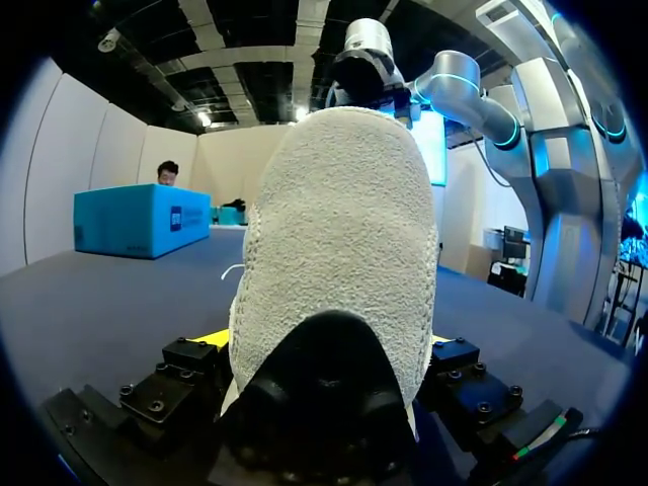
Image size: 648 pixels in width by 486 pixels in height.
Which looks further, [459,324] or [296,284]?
[459,324]

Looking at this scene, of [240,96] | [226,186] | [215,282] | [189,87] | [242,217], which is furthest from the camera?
[240,96]

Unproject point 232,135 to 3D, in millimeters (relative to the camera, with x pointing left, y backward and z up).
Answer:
(1123, -2247, 1415)

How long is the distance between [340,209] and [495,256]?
307.5cm

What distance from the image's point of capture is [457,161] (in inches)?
96.45

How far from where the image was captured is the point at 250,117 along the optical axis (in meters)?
4.084

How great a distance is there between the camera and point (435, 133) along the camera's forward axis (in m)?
1.384

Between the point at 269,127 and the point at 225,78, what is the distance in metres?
2.202

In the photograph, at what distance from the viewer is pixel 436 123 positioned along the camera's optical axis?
53.56 inches

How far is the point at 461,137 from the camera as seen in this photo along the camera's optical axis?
258.5 centimetres

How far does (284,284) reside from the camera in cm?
5.4

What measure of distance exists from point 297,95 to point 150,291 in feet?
15.636

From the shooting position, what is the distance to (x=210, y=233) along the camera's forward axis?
2.364 ft

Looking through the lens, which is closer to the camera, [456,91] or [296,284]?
[296,284]

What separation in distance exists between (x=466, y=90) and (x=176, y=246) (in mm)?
749

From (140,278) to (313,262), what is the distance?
299 mm

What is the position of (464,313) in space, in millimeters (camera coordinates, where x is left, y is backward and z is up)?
(-173, -210, -79)

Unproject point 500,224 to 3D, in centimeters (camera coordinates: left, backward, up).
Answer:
(-237.6, -210.5, 31.8)

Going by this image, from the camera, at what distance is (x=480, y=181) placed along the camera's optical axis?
2.408 m

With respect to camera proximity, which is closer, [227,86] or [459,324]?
[459,324]

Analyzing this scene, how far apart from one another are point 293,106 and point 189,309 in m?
4.933

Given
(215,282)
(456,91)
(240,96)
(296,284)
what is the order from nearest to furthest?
1. (296,284)
2. (215,282)
3. (456,91)
4. (240,96)

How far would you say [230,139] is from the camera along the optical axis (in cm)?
225.2
